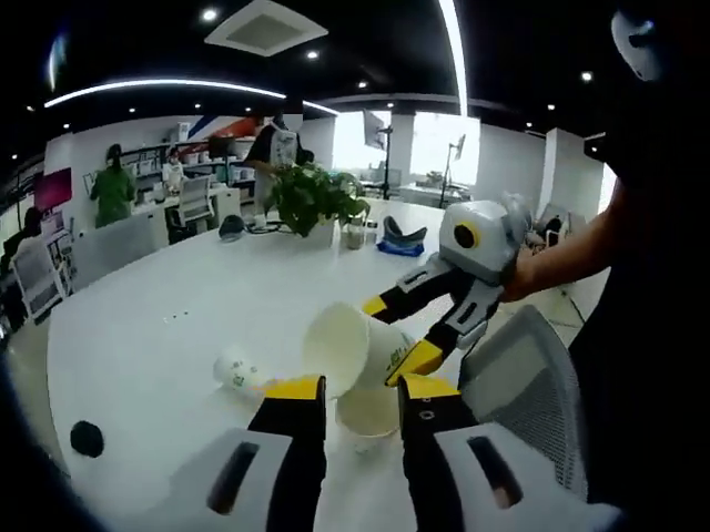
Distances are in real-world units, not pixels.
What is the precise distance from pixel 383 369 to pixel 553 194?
5257 mm

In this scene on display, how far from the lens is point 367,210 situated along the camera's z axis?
92.0cm

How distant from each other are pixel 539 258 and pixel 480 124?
5.805 metres

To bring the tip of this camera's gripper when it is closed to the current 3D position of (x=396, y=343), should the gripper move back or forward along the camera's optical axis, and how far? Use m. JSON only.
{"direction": "forward", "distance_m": 0.052}

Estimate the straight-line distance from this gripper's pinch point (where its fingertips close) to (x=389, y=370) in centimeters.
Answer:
5.7

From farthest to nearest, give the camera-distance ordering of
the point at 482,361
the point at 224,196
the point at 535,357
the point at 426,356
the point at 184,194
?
the point at 224,196 → the point at 184,194 → the point at 482,361 → the point at 535,357 → the point at 426,356

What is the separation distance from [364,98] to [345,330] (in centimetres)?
585.5

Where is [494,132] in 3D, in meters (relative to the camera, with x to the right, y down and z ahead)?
(3.114, -3.085, 4.174)

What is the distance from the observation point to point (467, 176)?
15.591ft

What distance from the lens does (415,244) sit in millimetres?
853

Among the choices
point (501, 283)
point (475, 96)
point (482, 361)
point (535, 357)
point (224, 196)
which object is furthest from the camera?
point (475, 96)

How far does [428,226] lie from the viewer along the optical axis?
128.1 cm

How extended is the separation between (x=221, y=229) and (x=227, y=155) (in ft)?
10.956

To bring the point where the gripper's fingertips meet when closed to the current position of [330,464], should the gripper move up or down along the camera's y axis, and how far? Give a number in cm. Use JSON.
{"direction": "down", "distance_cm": 20.8}

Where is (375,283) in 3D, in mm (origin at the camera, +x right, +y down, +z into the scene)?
(43, 52, 668)

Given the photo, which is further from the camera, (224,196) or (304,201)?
(224,196)

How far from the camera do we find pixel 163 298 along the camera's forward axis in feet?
1.614

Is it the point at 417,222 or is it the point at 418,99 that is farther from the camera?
the point at 418,99

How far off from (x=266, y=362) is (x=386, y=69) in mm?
4705

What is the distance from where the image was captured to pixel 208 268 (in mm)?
679

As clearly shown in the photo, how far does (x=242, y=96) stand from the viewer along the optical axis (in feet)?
12.694

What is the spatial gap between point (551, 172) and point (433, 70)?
10.189 ft

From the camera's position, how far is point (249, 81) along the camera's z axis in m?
3.078

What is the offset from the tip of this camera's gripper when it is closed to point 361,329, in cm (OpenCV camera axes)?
(0.3, -0.6, 3.3)

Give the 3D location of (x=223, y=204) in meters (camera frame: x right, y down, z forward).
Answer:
(-1.858, -0.822, 2.732)

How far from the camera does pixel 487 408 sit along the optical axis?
297mm

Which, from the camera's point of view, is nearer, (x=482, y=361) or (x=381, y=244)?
(x=482, y=361)
